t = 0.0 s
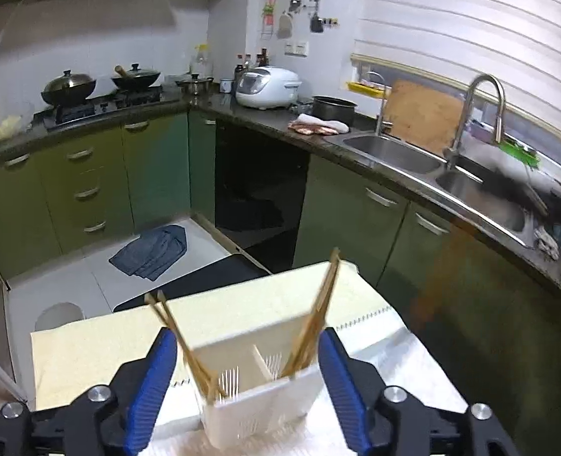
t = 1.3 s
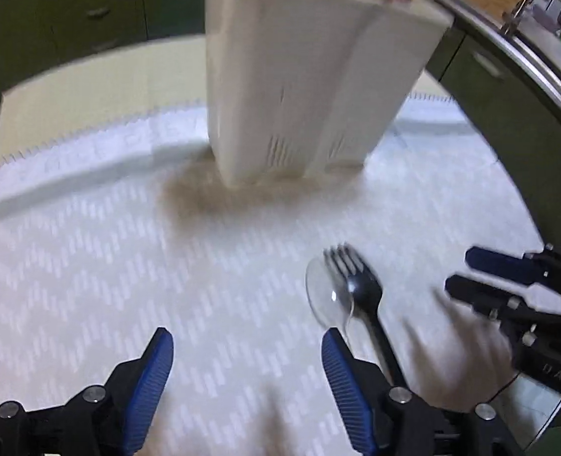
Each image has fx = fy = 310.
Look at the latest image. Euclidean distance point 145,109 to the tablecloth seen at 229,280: 0.6 ft
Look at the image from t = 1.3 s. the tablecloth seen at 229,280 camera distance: 0.6 ft
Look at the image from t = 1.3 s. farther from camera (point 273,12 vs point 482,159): Point 482,159
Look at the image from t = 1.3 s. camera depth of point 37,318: 0.5 ft
